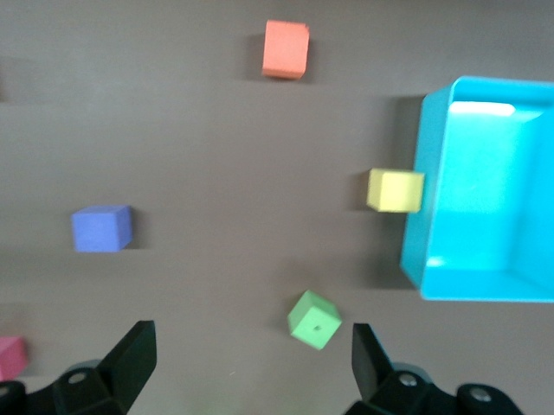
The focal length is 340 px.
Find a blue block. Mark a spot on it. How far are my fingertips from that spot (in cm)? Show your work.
Where the fingertips would meet: pixel (257, 330), depth ~ 16.4 cm
Blue block: pixel (102, 229), depth ~ 49.7 cm
Ahead = object depth - fingertip depth = 49.7 - 16.4 = 33.3 cm
Right of the fingertips ~ -25.3 cm
Down from the fingertips ~ -2.9 cm
Straight-line distance = sqrt(ahead**2 + right**2 + down**2) = sqrt(33.3**2 + (-25.3)**2 + (-2.9)**2) = 41.9 cm
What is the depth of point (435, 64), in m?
0.535
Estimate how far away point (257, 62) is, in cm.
51.7
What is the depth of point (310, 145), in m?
0.549
